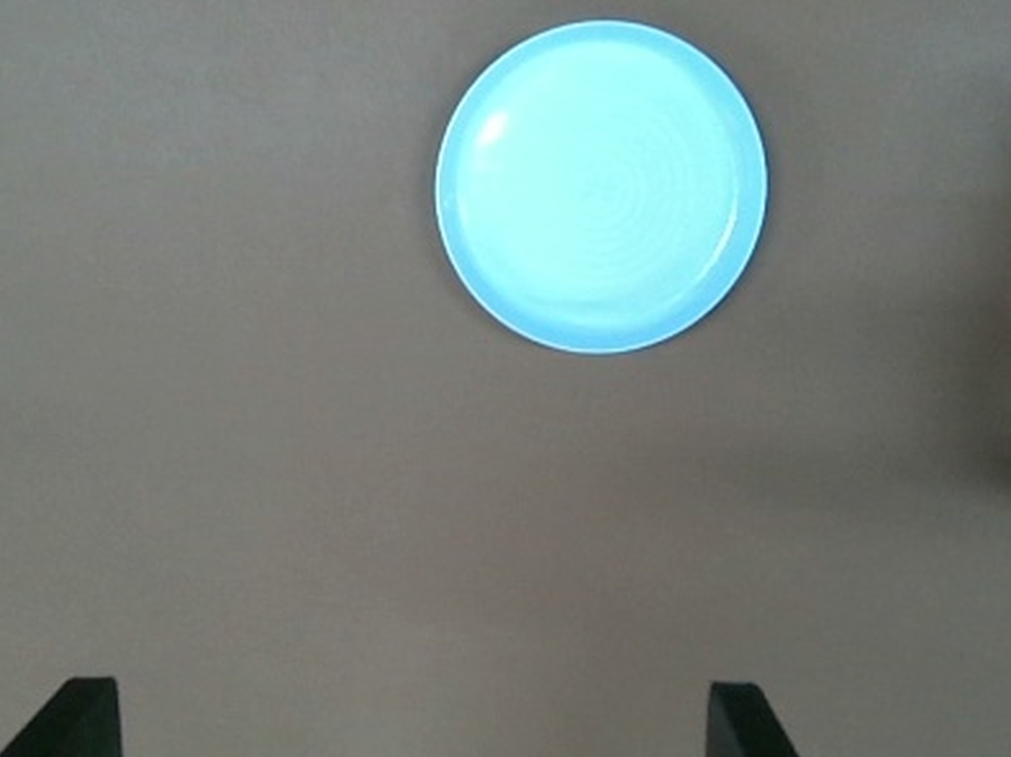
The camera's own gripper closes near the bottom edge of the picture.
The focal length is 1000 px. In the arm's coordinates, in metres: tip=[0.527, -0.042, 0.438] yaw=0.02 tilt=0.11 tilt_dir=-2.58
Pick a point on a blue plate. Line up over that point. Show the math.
Blue plate: pixel (604, 191)
Going straight down, the gripper lands at: (531, 357)
Gap right in the image ≈ 0.044 m
Gap up in the image ≈ 0.098 m
Image right, in the arm's axes = (cos(yaw), sin(yaw)) = (cos(0.02), sin(0.02)) = (1.000, 0.020)
Image up, in the arm's axes = (-sin(yaw), cos(yaw)) = (-0.020, 1.000)
Move = gap right × image right + gap up × image up = 0.044 × (1.000, 0.020) + 0.098 × (-0.020, 1.000) = (0.042, 0.099) m
New position = tip + move = (0.527, -0.042) + (0.042, 0.099) = (0.569, 0.057) m
Distance to move = √(0.042² + 0.099²) = 0.108 m
Already lined up (within 0.02 m)? 0.108 ≥ 0.02, so no
